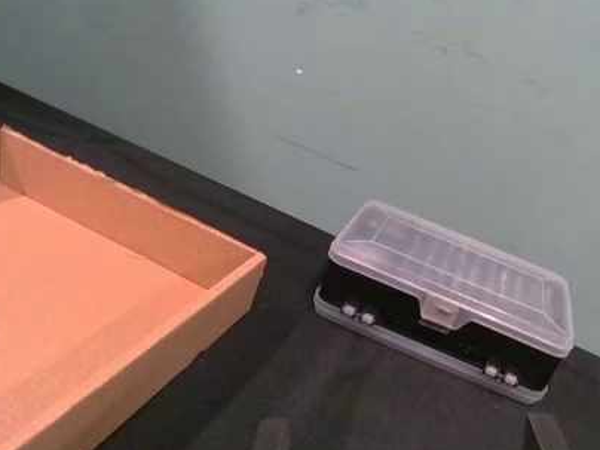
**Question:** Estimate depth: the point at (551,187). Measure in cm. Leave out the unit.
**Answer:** 62.9

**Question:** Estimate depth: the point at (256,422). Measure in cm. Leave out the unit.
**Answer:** 28.5

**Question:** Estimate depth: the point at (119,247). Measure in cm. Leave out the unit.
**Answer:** 38.0

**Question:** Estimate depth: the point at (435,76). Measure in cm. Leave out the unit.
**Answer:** 64.5

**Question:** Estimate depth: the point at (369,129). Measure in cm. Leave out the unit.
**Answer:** 70.1

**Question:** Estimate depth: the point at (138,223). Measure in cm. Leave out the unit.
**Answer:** 37.2

